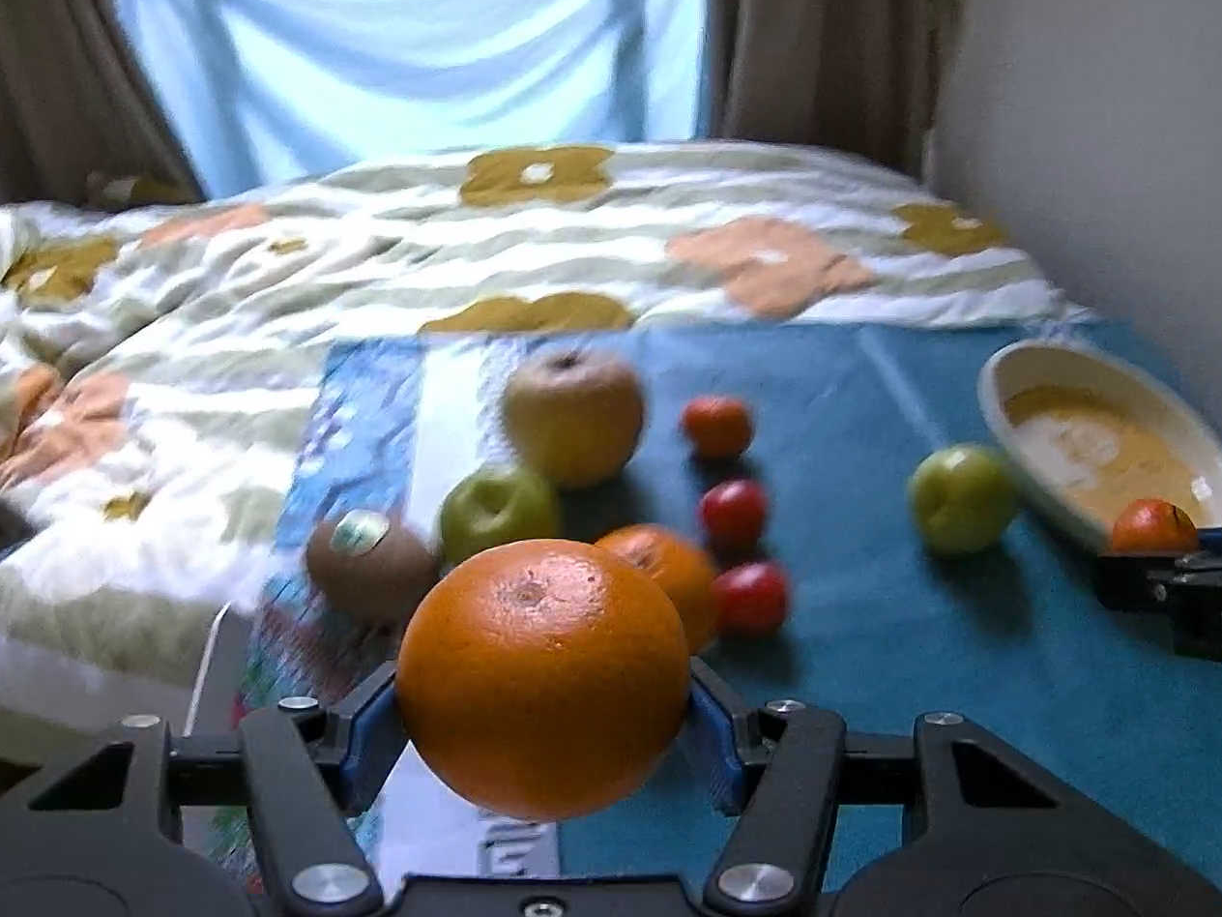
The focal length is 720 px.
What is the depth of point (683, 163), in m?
1.160
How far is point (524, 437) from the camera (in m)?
0.332
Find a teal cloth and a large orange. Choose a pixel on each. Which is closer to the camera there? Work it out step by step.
Teal cloth: at (990, 682), depth ≈ 26.3 cm
Large orange: at (543, 678), depth ≈ 11.3 cm
Compare the depths: 11.3 < 26.3
Closer to the camera: large orange
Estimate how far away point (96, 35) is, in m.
1.061
